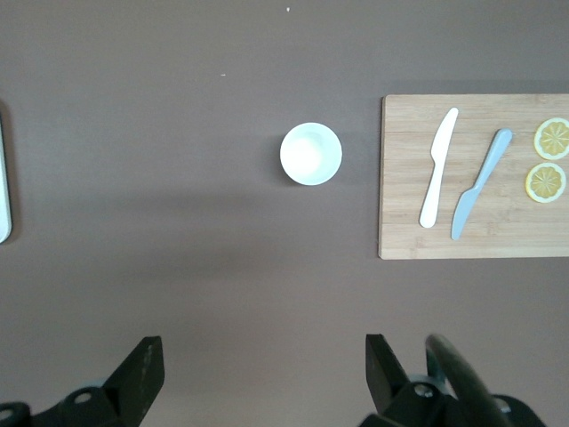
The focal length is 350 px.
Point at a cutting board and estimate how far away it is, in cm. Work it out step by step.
Location: (508, 226)
Edges: (473, 94), (473, 257)
Span in the image = 257 − 94 = 163 px
Real span ≈ 23.7 cm
Depth = focal length × real span / span in the image = 350 × 23.7 / 163 = 50.9 cm
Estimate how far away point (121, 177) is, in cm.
50.4
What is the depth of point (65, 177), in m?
0.503
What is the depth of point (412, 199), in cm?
50.0
